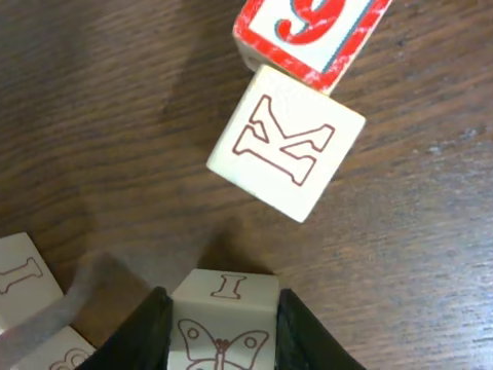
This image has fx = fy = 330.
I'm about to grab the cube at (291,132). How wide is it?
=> It measures about 29 mm.
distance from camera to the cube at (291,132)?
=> Somewhere near 84 mm.
